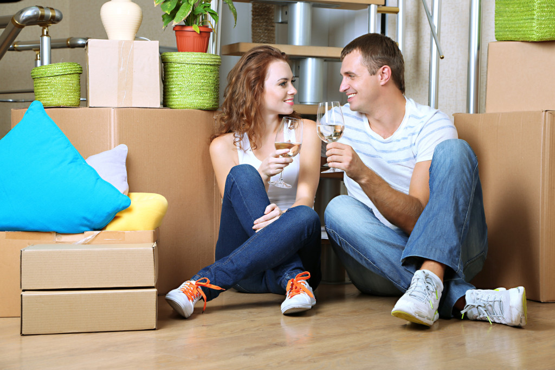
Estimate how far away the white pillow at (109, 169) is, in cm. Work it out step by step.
Edges: (124, 144), (124, 194)
Actual size: about 16.0 cm
Apparent size = 194 - 144 = 50 px
Focal length: about 1520 px
Depth = focal length * actual size / apparent size = 1520 * 16.0 / 50 = 486.4 cm
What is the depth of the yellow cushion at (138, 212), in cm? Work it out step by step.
Edges: (103, 229), (166, 200)
Actual size: about 21.4 cm
Apparent size = sqrt((166 - 103)^2 + (229 - 200)^2) = 69 px
Depth = focal length * actual size / apparent size = 1520 * 21.4 / 69 = 471.4 cm
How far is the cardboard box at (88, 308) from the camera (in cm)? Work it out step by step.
Edges: (20, 313), (157, 310)
Actual size: about 39.9 cm
Apparent size = sqrt((157 - 20)^2 + (313 - 310)^2) = 137 px
Depth = focal length * actual size / apparent size = 1520 * 39.9 / 137 = 442.7 cm
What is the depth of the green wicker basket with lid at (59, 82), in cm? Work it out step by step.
Edges: (31, 71), (82, 71)
Actual size: about 16.9 cm
Apparent size = 82 - 31 = 51 px
Depth = focal length * actual size / apparent size = 1520 * 16.9 / 51 = 503.7 cm
